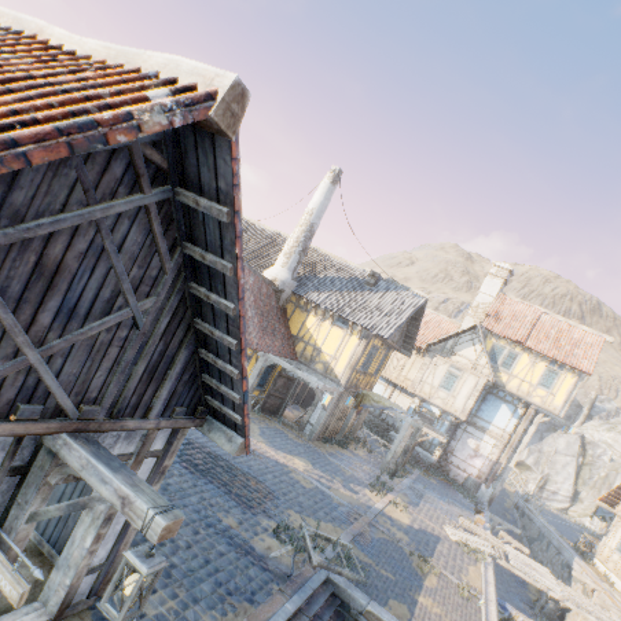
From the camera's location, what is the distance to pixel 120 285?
12.2ft

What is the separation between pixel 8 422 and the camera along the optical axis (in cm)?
328

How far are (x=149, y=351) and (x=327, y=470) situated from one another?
14.4 m

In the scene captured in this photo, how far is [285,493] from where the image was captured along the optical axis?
12.7m

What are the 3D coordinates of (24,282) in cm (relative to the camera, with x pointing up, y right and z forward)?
(18, -198, 303)

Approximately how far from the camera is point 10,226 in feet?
9.27

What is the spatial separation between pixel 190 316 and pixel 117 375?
3.14ft

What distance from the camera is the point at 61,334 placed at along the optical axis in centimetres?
343

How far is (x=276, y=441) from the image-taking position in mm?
17460

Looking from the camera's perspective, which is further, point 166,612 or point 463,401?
point 463,401

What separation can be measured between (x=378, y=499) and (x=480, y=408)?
14596 millimetres

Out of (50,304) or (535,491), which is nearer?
(50,304)

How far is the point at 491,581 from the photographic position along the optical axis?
14035mm

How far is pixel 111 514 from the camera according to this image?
206 inches

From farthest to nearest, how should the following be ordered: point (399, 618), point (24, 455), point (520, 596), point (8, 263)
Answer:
point (520, 596) → point (399, 618) → point (24, 455) → point (8, 263)

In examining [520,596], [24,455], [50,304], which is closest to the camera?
[50,304]

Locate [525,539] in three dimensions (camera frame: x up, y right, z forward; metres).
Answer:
(-16.73, 15.66, 30.80)

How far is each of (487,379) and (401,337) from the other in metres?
7.57

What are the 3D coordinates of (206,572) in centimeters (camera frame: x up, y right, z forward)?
(-478, -189, 755)

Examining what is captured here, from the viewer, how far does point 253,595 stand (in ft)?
24.8

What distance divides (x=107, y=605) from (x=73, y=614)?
295 cm

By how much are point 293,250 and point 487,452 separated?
18281mm

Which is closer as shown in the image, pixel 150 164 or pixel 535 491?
pixel 150 164
